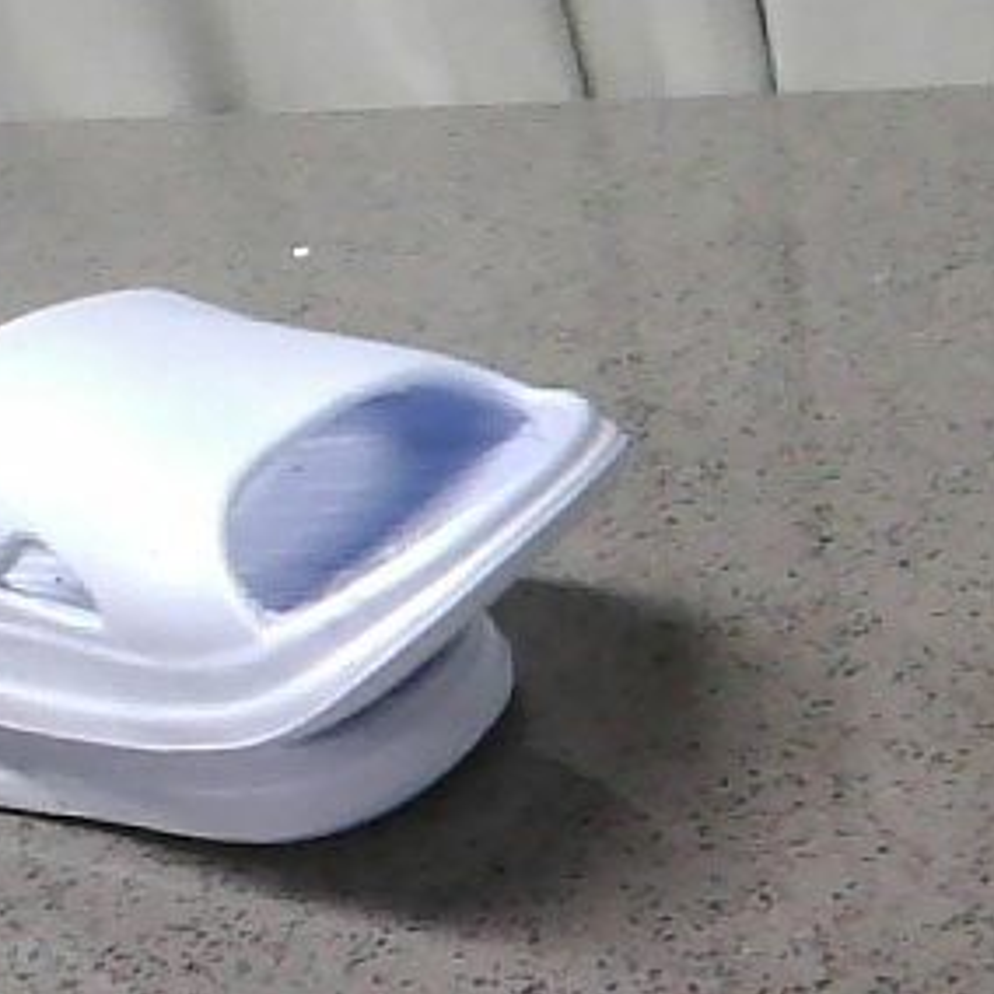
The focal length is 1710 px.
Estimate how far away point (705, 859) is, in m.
0.312
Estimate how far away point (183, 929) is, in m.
0.326
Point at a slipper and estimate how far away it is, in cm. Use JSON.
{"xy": [159, 568], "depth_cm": 27.1}
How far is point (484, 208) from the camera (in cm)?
57.7
